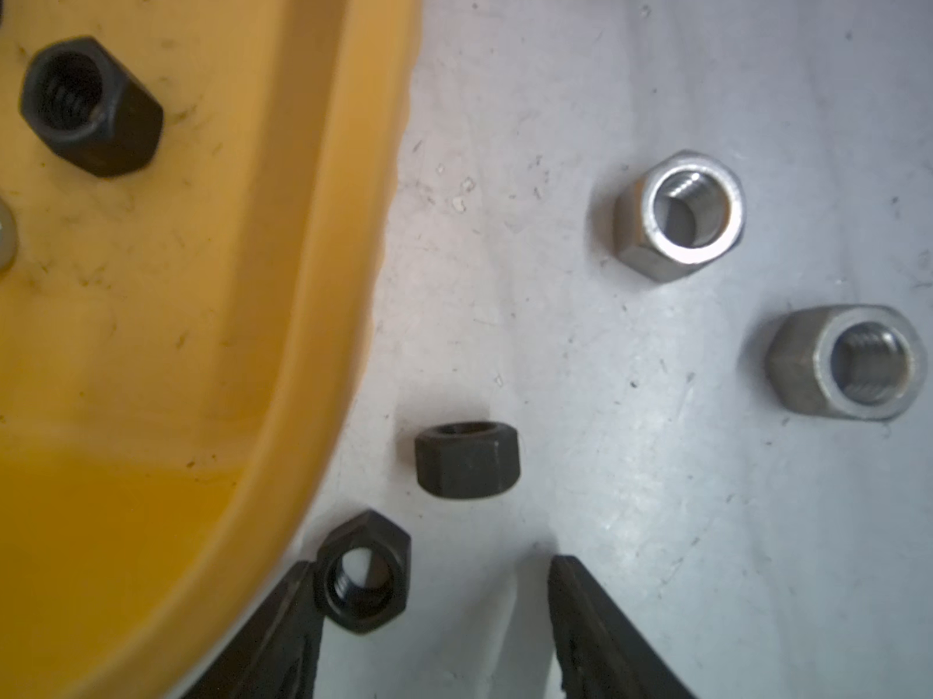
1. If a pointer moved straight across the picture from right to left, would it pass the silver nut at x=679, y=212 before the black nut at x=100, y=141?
Yes.
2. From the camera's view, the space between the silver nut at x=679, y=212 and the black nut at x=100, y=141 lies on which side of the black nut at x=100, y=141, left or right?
Right.
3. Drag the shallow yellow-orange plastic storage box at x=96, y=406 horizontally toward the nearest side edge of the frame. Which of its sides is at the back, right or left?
Right.
